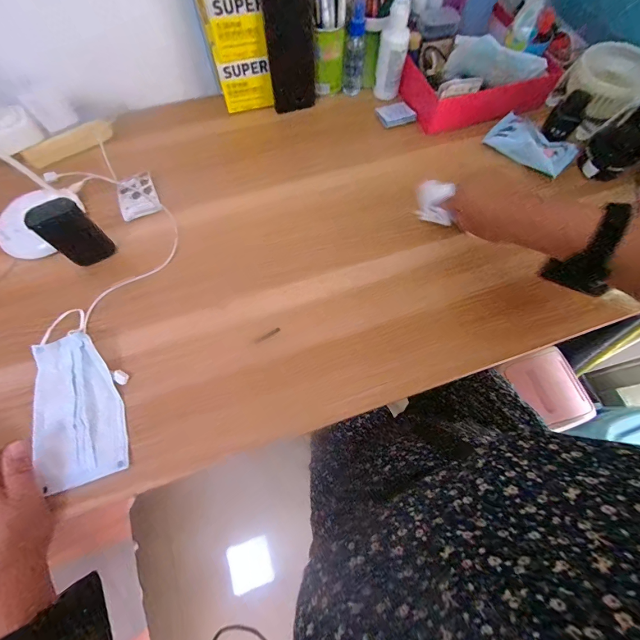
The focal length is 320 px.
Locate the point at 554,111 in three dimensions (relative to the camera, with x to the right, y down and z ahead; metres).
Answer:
(0.360, -0.320, 0.488)

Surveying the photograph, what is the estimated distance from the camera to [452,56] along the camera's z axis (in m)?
0.48

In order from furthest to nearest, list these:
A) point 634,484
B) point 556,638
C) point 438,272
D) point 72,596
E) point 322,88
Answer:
point 322,88, point 438,272, point 72,596, point 634,484, point 556,638

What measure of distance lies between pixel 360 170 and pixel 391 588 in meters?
0.54

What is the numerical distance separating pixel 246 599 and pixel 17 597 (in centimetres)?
94.4

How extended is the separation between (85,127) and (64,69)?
71mm

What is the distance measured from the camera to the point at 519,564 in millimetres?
190

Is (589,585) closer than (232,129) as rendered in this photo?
Yes

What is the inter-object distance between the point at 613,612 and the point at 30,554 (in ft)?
1.43

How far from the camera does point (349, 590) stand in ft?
0.77

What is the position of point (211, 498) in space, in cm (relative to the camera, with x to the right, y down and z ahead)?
(-35.7, 58.5, 104.5)

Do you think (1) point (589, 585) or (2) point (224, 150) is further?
(2) point (224, 150)

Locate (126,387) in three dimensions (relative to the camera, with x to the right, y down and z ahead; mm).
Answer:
(-227, 78, 372)

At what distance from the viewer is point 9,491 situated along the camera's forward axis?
299 mm

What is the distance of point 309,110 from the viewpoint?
563mm

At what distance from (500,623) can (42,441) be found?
1.404 ft

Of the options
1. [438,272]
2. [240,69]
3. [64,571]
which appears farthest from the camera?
[64,571]

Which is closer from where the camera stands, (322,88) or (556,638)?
(556,638)

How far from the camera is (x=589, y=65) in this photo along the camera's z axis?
1.514 ft

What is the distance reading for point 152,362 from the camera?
15.60 inches

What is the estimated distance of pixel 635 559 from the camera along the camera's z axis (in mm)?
171

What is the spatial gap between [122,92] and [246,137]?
200 mm

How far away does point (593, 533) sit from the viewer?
0.629 ft
